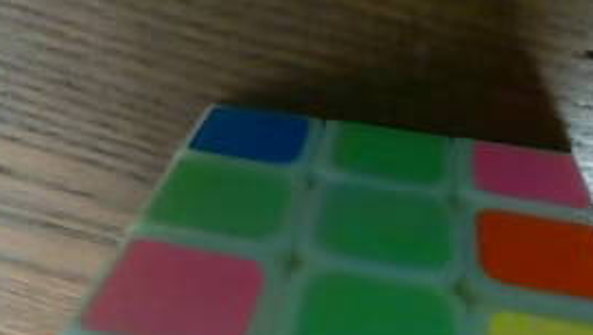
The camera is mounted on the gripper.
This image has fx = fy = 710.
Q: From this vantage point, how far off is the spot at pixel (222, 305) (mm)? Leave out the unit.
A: 69
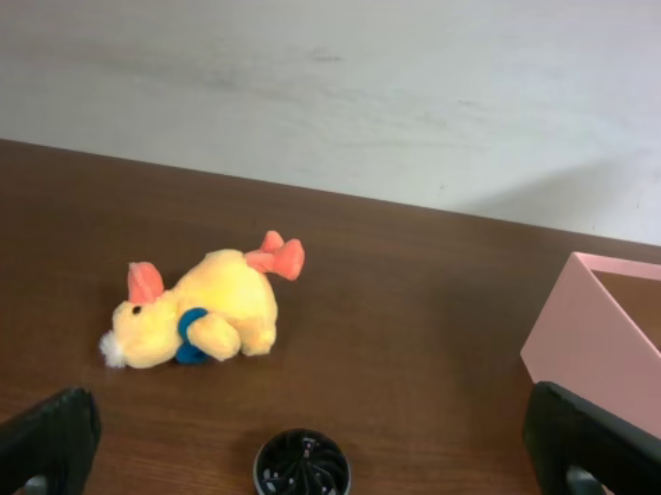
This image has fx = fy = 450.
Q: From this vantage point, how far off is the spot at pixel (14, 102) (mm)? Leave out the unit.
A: 580
